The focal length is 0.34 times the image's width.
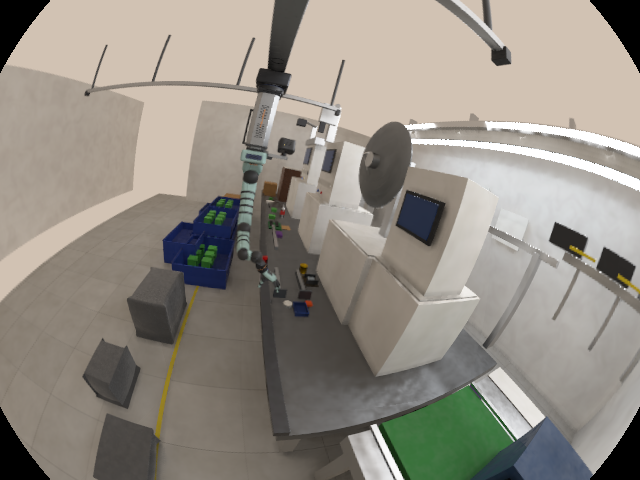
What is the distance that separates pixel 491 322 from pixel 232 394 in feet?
12.936

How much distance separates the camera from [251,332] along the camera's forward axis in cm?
216.0

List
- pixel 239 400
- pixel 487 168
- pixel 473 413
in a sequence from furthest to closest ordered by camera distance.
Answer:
pixel 487 168 → pixel 239 400 → pixel 473 413

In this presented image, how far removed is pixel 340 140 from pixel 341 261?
6.204m

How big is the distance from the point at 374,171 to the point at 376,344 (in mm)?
1192

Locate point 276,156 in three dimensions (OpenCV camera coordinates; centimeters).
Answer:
(-30.0, -57.6, 140.5)

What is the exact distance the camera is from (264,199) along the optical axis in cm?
461.6

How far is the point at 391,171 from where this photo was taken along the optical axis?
134.5 cm

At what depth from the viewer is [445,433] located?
0.622m

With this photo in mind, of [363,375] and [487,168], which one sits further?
[487,168]

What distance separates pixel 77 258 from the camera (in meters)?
1.915

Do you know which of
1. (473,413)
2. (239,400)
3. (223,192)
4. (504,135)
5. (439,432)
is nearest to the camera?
(439,432)

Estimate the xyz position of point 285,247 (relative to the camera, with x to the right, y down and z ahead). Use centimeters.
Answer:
(-41.0, 8.9, 256.2)

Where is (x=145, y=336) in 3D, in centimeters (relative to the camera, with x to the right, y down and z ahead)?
(-172.6, 95.5, 151.2)

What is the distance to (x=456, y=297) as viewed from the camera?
1009 mm

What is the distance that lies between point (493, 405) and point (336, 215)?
7.595ft

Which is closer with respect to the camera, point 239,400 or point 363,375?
point 363,375

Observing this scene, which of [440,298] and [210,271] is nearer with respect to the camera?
[440,298]

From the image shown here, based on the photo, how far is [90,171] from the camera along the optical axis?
10.698 feet

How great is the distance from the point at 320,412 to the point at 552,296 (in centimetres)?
351.2

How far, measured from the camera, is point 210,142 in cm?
572.9

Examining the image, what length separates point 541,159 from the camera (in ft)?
6.623

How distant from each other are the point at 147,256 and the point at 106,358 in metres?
2.341
